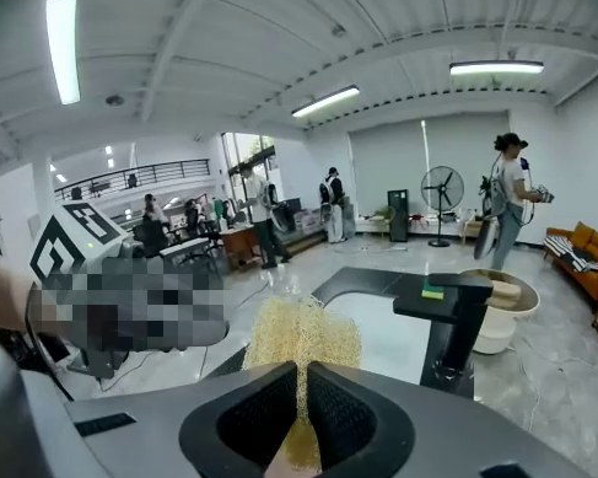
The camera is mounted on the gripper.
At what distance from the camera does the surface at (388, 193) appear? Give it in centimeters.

348.6 cm

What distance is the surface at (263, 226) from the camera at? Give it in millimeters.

2970 mm

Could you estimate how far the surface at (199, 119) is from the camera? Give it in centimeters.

276.5 cm

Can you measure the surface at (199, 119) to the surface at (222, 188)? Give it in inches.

102.8 in

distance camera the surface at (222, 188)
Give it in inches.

207.1 in

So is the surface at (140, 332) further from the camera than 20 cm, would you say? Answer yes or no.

no

